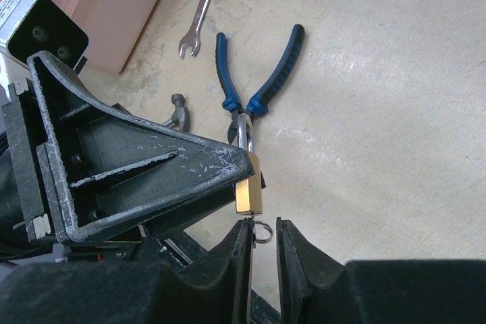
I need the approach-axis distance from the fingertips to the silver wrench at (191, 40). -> 32.7 cm
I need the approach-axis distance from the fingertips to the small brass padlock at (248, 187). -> 0.7 cm
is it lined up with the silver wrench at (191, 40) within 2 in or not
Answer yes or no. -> no
